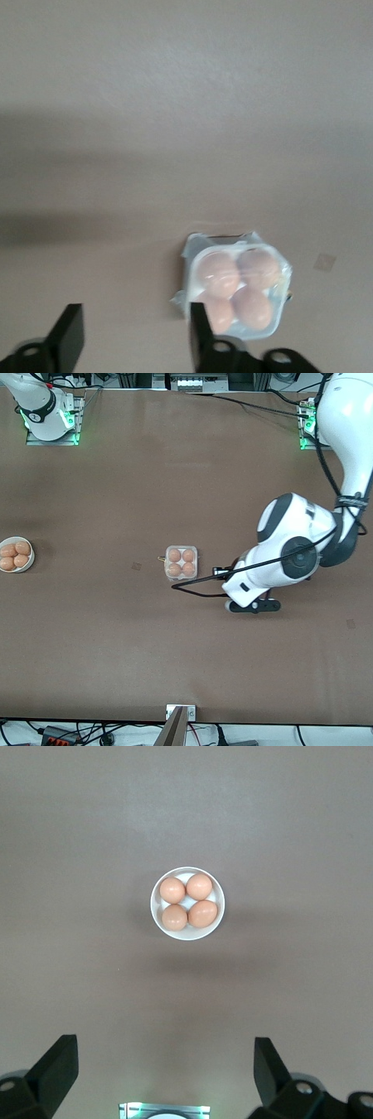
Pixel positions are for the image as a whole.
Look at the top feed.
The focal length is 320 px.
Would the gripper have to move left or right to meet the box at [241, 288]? right
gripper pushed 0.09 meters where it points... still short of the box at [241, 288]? Yes
